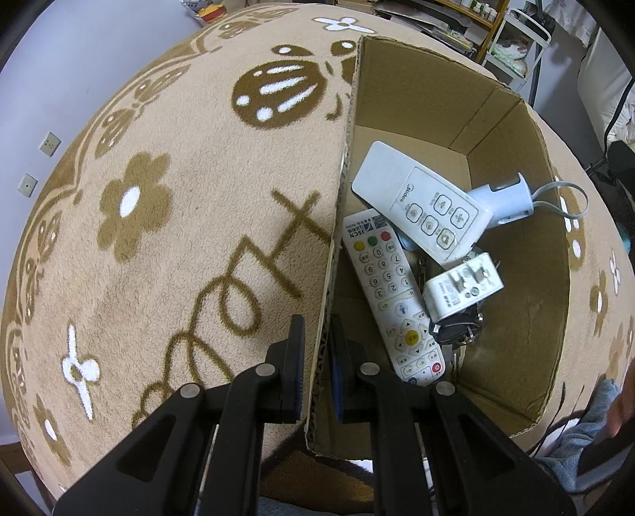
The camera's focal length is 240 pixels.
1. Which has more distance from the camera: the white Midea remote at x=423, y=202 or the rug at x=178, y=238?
The rug.
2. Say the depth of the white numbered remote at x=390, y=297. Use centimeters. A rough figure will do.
Approximately 17 centimeters.
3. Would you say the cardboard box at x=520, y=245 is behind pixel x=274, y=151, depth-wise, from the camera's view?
No.
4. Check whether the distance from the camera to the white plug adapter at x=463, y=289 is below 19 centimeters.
Yes.
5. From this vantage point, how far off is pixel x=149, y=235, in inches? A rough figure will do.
Approximately 8 inches.
